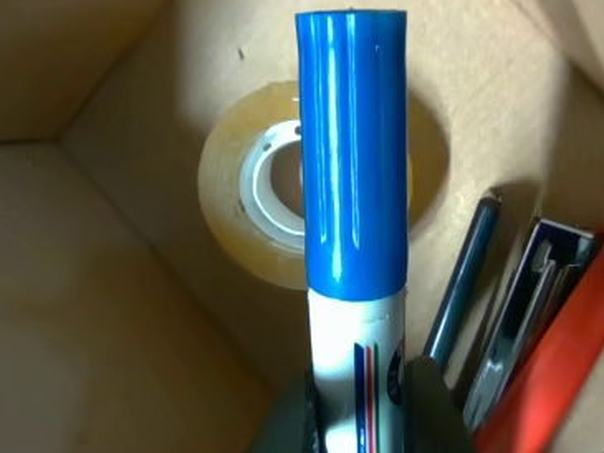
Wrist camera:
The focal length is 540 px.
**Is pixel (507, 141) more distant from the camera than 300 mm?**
No

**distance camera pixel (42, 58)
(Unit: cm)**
14.9 cm

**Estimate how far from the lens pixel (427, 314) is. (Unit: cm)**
15.4 cm

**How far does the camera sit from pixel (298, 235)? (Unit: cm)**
15.1 cm

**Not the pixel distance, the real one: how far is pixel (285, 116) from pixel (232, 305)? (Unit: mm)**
67 mm

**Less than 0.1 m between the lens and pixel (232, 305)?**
No

